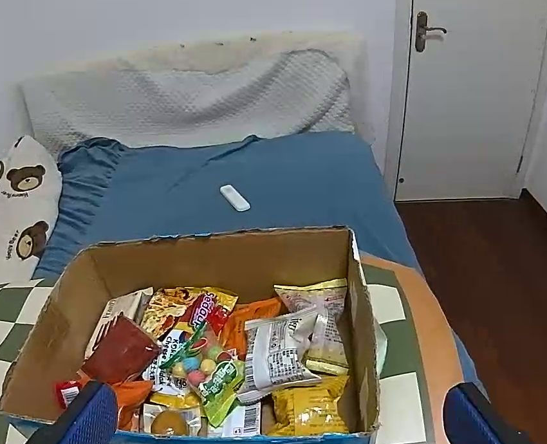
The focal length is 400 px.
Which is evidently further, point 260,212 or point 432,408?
point 260,212

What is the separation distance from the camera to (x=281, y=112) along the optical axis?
5.406 feet

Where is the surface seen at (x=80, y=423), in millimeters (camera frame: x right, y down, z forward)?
(-49, 49, 82)

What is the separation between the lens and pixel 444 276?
5.299 feet

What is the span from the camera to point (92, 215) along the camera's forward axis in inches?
51.95

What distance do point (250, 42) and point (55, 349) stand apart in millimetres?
1440

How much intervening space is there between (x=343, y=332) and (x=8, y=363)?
0.442 meters

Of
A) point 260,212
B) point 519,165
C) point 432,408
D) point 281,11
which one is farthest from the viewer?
point 519,165

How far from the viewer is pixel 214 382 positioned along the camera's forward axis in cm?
35.6

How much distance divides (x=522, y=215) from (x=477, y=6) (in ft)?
3.877

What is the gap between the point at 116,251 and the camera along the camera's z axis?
0.468 metres

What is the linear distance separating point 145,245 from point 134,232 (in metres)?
0.834

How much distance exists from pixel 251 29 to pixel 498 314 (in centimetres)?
155.0

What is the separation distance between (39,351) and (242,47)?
4.762ft

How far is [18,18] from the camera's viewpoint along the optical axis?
1335mm

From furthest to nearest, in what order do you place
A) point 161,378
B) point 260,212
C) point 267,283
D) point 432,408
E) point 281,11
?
point 281,11 > point 260,212 > point 267,283 > point 161,378 > point 432,408

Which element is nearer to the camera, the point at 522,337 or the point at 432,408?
the point at 432,408

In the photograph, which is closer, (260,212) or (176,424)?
(176,424)

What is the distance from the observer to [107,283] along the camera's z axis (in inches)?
19.49

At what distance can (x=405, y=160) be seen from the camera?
1941mm

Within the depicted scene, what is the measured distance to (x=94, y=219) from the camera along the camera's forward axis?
4.280ft

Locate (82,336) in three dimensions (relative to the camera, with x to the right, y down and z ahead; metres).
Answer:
(-0.235, 0.134, 0.432)

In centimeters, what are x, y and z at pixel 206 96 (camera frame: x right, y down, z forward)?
(-27.8, -52.9, 159.1)
